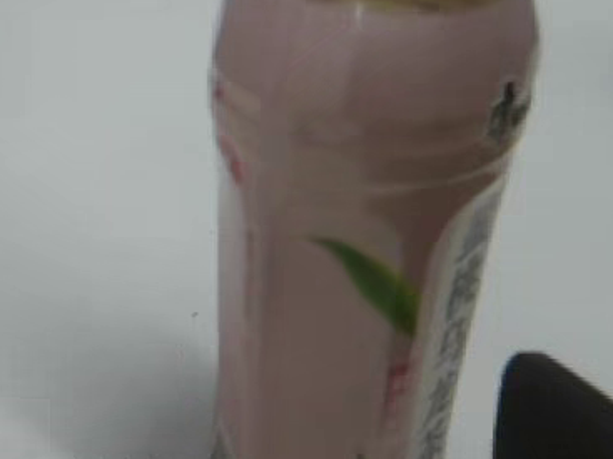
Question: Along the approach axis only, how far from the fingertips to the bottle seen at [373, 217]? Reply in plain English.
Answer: Only counting the approach direction, the bottle seen at [373, 217] is forward of the fingertip plane by 0.035 metres.

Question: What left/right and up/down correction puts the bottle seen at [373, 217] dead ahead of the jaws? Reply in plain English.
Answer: To aim the arm at the bottle seen at [373, 217], jog it 0.028 metres to the right and 0.016 metres up.

